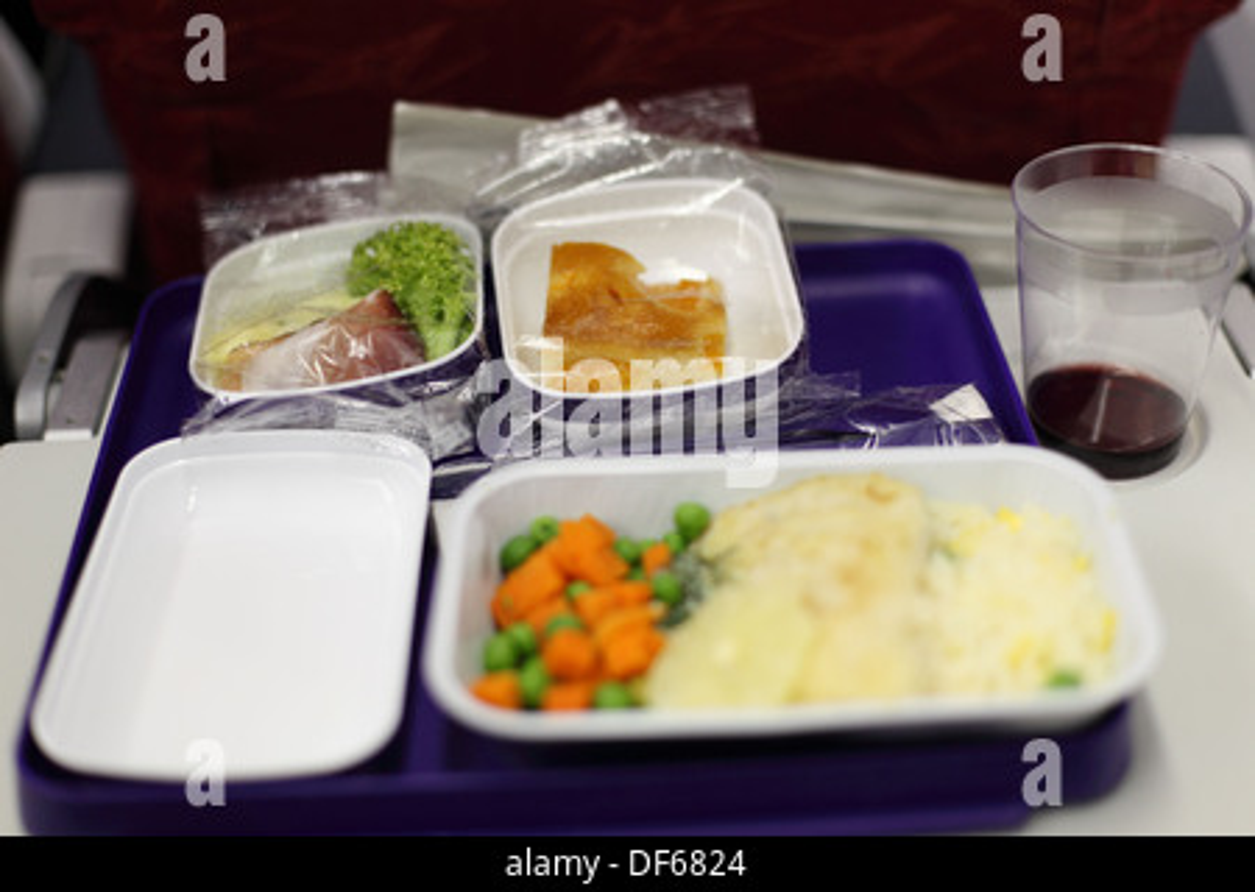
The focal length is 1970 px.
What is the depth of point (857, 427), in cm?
62.0
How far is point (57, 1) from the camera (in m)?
0.65
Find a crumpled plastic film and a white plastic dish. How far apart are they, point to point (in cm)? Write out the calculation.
Crumpled plastic film: pixel (623, 149), depth ~ 68.3 cm
White plastic dish: pixel (715, 489), depth ~ 57.6 cm
Difference across the image ~ 11.9 cm
Depth difference = 68.3 - 57.6 = 10.7 cm
Distance = sqrt(difference across the image**2 + depth difference**2) = sqrt(11.9**2 + 10.7**2) = 16.0 cm
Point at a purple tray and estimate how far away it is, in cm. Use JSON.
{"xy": [637, 779], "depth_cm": 52.1}
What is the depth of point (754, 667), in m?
0.52
